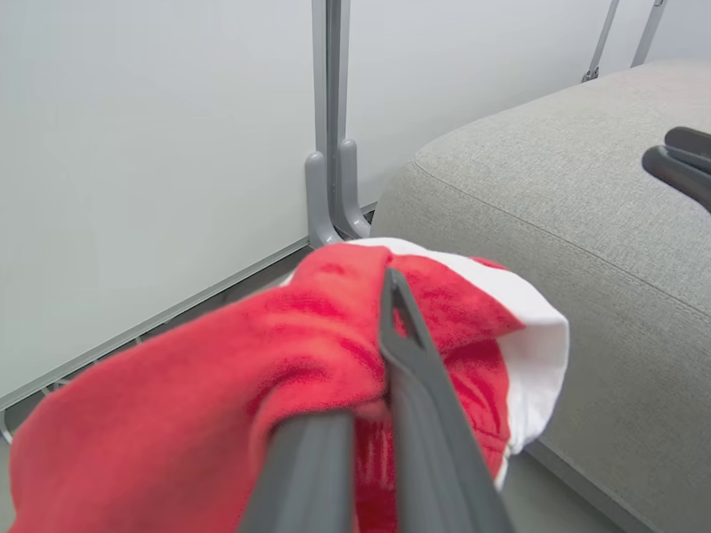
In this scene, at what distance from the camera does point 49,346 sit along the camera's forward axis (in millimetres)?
565

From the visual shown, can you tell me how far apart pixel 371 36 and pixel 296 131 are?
0.200 meters

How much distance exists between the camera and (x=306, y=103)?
2.191 feet

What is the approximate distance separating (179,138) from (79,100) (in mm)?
117

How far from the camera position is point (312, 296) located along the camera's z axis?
0.088 m

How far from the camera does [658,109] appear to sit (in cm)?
57.1

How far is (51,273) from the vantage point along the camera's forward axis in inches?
20.65

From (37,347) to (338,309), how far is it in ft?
2.030

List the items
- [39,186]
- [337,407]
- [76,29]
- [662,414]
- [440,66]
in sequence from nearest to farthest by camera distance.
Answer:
[337,407] < [662,414] < [76,29] < [39,186] < [440,66]

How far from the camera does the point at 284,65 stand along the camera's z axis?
60.5 cm

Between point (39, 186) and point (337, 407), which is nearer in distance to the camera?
point (337, 407)

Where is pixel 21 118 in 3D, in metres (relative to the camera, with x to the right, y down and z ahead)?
(-0.328, -0.146, 0.431)

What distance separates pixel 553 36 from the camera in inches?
43.39

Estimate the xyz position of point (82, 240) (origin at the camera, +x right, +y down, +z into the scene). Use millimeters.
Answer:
(-326, -31, 532)

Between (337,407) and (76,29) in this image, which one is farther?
(76,29)

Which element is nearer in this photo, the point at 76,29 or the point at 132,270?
the point at 76,29

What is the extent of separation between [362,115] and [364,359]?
0.748 m

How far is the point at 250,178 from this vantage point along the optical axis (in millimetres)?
660

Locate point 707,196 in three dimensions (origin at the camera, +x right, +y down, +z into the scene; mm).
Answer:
(113, -23, 131)

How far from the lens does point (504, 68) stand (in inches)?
39.92

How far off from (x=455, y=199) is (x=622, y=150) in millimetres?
201

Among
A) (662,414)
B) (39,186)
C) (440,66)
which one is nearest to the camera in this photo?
(662,414)

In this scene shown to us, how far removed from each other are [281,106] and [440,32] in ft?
1.234
